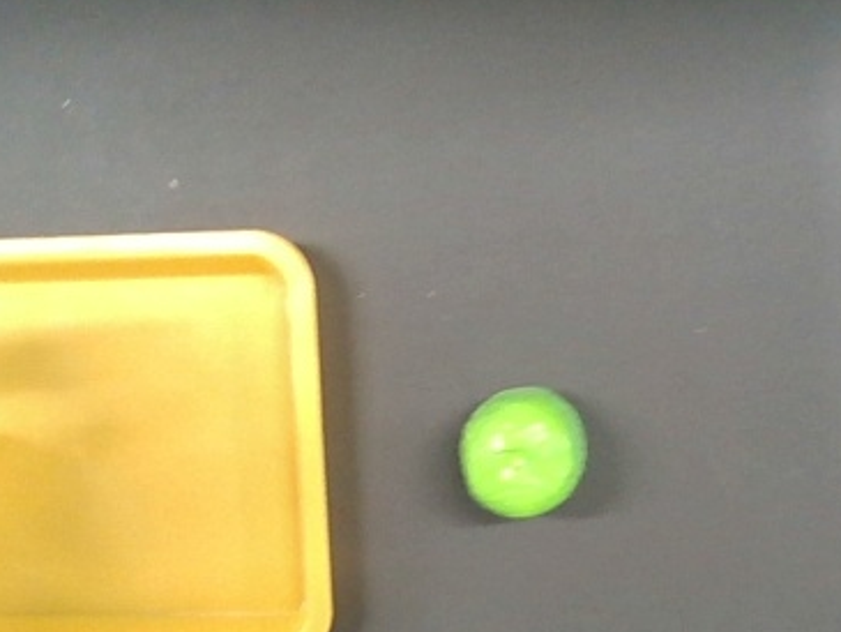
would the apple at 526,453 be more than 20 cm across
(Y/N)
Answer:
N.
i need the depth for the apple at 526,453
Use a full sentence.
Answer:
By my estimate, the apple at 526,453 is 48.0 cm from the camera.
